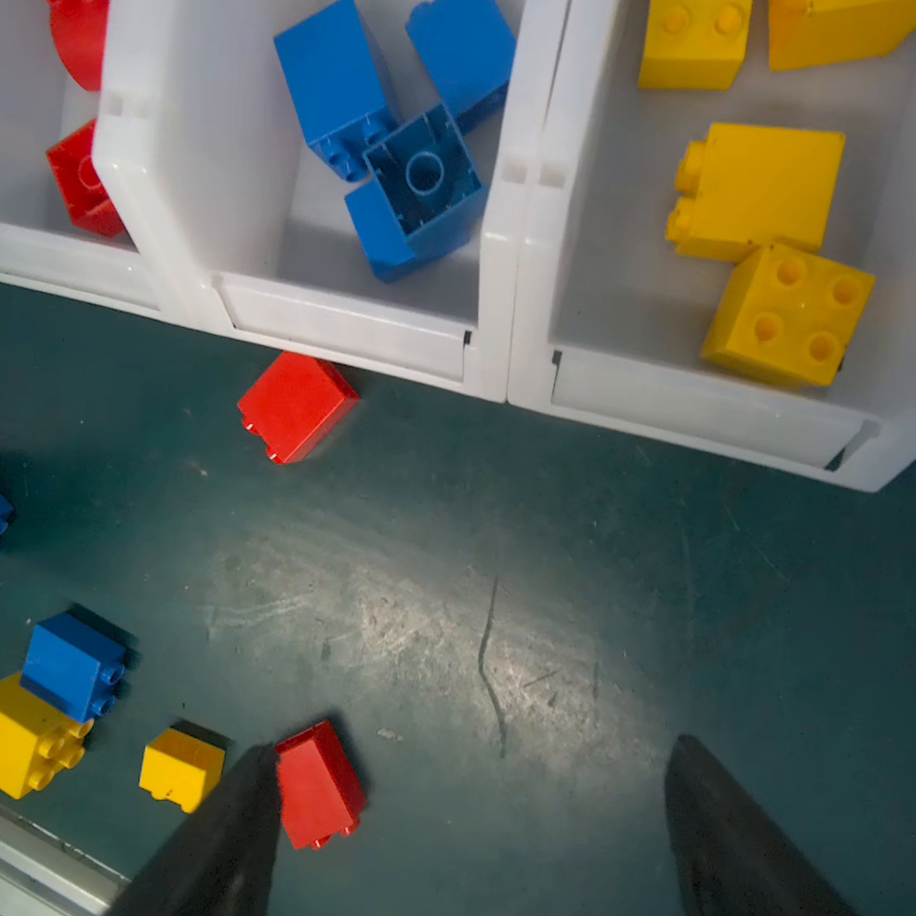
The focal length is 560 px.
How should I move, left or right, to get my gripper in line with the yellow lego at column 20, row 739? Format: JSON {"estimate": "left"}
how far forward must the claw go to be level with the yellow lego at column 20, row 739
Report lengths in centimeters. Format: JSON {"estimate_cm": 10.9}
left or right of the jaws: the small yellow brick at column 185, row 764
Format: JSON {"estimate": "left"}
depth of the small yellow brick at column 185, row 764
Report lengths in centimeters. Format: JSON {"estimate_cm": 25.0}
